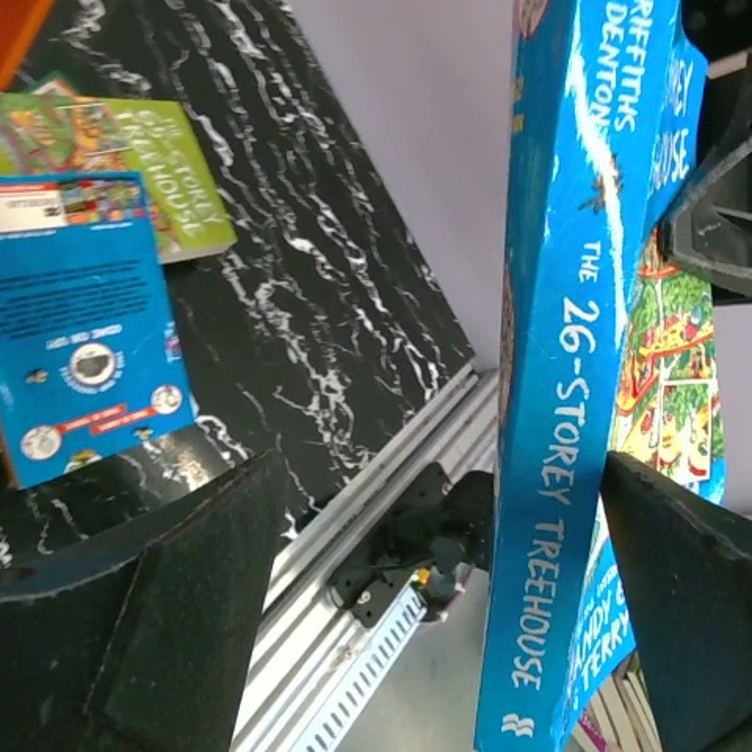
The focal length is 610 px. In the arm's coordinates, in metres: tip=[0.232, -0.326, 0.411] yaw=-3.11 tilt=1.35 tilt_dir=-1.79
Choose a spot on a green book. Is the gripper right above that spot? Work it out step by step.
Green book: at (5, 133)
Going straight down, the gripper lands at: (447, 460)
Gap right in the picture ~ -0.073 m
Gap up in the picture ~ 0.269 m
Picture right, in the arm's axes = (cos(yaw), sin(yaw)) = (cos(-3.11), sin(-3.11)) = (-1.000, -0.032)
Picture up, in the arm's axes = (-sin(yaw), cos(yaw)) = (0.032, -1.000)
Move = gap right * picture right + gap up * picture up = -0.073 * (-1.000, -0.032) + 0.269 * (0.032, -1.000) = (0.082, -0.267) m
Goal = tip + move = (0.232, -0.326) + (0.082, -0.267) = (0.314, -0.593) m
Length of the move = sqrt(0.082**2 + (-0.267)**2) = 0.279 m
Lined up (within 0.02 m)? 0.279 >= 0.02, so no
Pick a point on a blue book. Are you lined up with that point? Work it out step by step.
Blue book: at (61, 304)
Going straight down, the gripper lands at: (447, 460)
Gap right in the picture ~ -0.015 m
Gap up in the picture ~ 0.158 m
Picture right, in the arm's axes = (cos(yaw), sin(yaw)) = (cos(-3.11), sin(-3.11)) = (-1.000, -0.032)
Picture up, in the arm's axes = (-sin(yaw), cos(yaw)) = (0.032, -1.000)
Move = gap right * picture right + gap up * picture up = -0.015 * (-1.000, -0.032) + 0.158 * (0.032, -1.000) = (0.020, -0.158) m
Goal = tip + move = (0.232, -0.326) + (0.020, -0.158) = (0.252, -0.484) m
Length of the move = sqrt(0.020**2 + (-0.158)**2) = 0.159 m
Lined up (within 0.02 m)? 0.159 >= 0.02, so no
